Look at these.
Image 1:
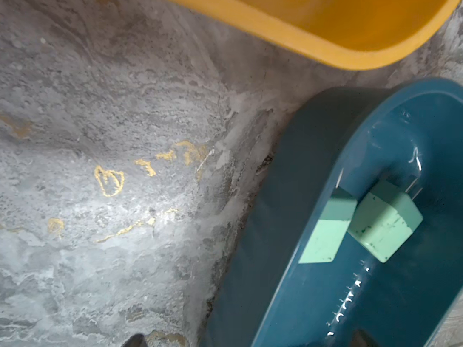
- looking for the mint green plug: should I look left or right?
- Right
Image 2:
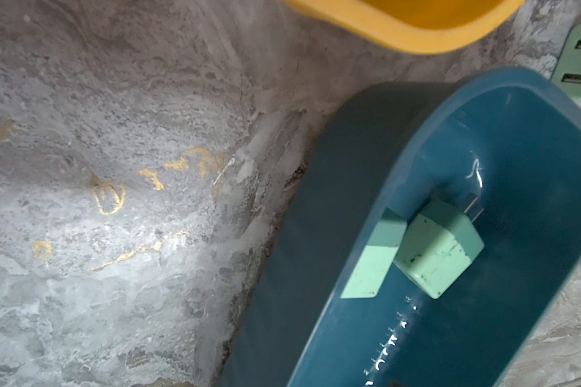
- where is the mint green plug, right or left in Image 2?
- Right
